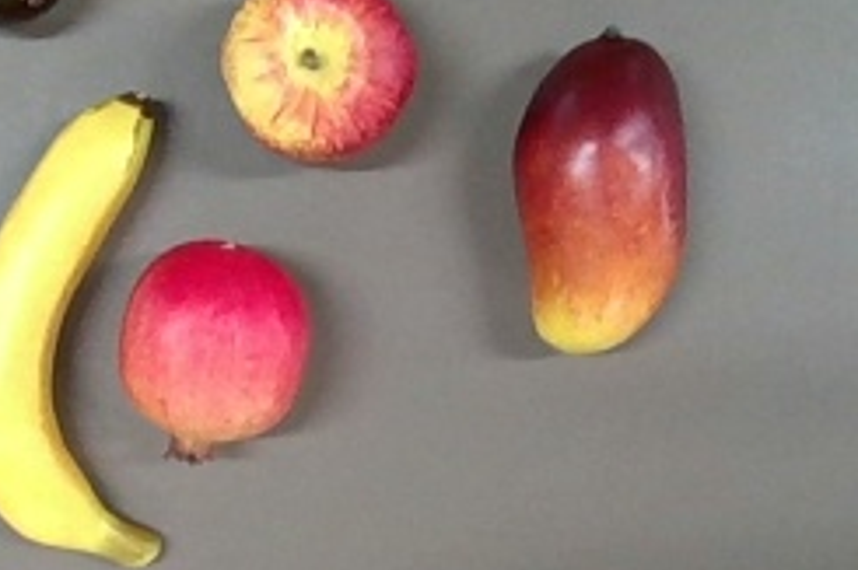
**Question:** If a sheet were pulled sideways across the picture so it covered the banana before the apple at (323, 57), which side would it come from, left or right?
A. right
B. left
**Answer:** B. left

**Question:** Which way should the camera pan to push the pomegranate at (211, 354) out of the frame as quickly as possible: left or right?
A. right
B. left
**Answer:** A. right

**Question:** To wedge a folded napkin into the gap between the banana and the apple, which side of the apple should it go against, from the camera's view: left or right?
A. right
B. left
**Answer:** B. left

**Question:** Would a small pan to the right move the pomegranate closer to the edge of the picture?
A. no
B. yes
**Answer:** B. yes

